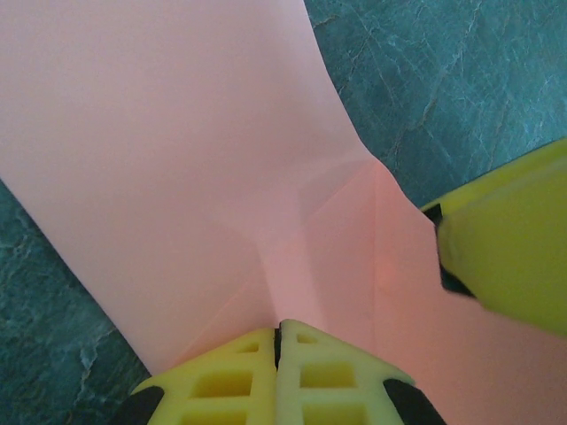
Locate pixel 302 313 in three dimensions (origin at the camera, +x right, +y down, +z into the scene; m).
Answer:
(0.007, 0.029, 0.102)

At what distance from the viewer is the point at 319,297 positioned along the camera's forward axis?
10.6 centimetres

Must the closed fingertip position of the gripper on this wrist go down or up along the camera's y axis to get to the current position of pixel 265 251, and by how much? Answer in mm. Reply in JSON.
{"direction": "up", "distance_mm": 24}

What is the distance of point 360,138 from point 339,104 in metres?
0.01

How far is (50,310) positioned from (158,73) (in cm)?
5.8

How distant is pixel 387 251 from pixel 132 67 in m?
0.10

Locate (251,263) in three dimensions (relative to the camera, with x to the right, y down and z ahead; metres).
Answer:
(-0.008, 0.013, 0.094)

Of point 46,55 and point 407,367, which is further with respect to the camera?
point 407,367

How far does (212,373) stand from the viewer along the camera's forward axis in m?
0.07

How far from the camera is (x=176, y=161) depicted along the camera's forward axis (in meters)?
0.08

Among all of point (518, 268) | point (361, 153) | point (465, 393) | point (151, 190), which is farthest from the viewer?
point (465, 393)

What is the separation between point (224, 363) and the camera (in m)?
0.07

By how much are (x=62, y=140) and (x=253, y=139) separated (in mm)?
46

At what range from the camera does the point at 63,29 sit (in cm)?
7.3

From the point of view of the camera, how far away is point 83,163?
0.07 meters

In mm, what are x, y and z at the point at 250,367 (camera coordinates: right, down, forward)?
(-6, 31, 70)

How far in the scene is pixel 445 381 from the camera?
0.14 metres

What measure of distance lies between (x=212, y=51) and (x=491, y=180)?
8.9 cm

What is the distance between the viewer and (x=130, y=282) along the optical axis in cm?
7.7

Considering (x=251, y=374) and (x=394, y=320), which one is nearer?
(x=251, y=374)

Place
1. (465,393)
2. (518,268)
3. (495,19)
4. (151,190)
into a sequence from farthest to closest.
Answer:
(495,19), (465,393), (151,190), (518,268)

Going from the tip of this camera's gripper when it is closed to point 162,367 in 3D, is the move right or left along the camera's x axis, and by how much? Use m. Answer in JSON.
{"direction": "left", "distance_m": 0.028}

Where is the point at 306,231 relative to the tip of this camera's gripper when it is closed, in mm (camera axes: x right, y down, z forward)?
(7, -29, 12)

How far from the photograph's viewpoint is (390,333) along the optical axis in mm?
122

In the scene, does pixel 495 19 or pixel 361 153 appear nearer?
pixel 361 153

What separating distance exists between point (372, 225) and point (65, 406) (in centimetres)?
9.8

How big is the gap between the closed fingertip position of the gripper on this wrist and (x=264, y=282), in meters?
0.02
